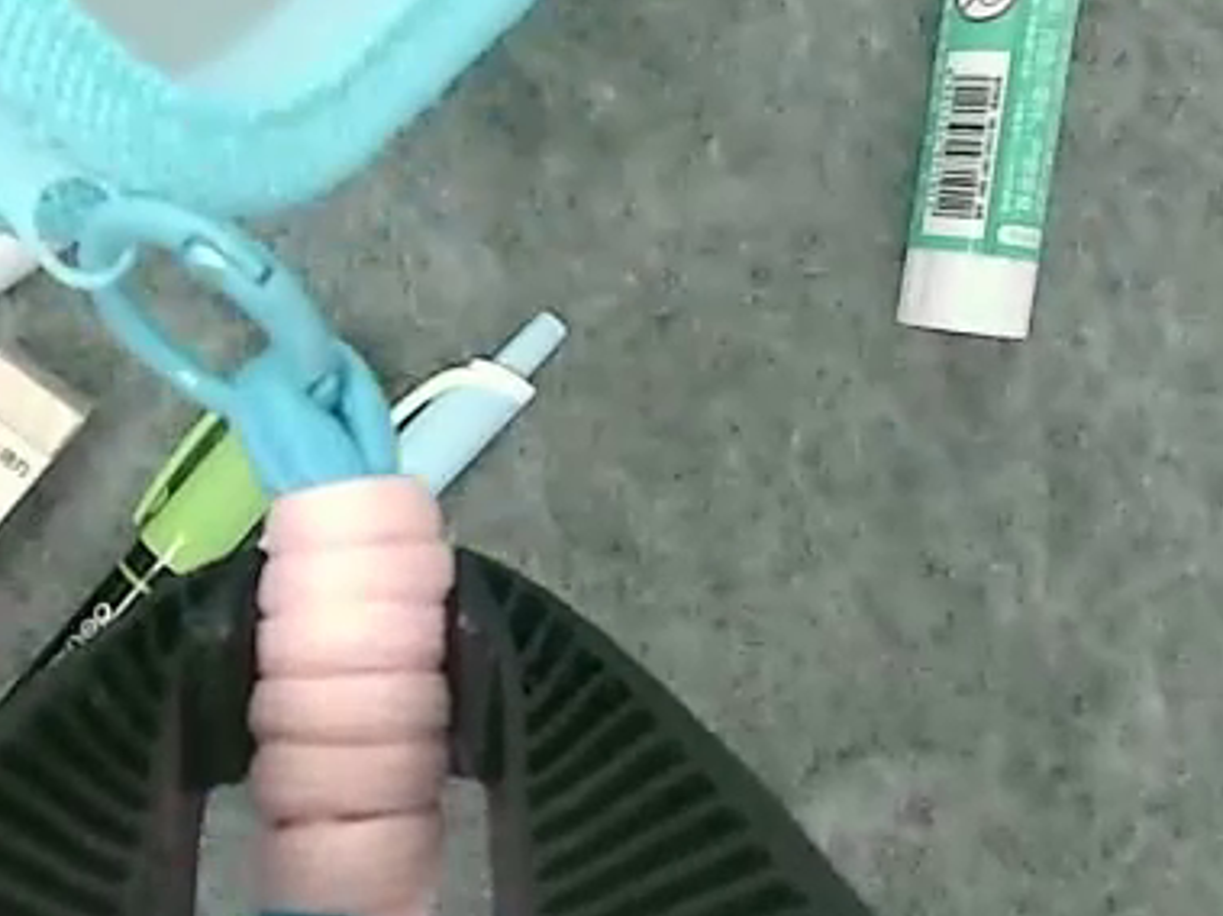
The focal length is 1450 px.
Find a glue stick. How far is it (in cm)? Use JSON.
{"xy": [1005, 59], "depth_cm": 21.8}
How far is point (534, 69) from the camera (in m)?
0.222
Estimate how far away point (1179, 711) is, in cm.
25.3
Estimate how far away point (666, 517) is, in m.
0.232
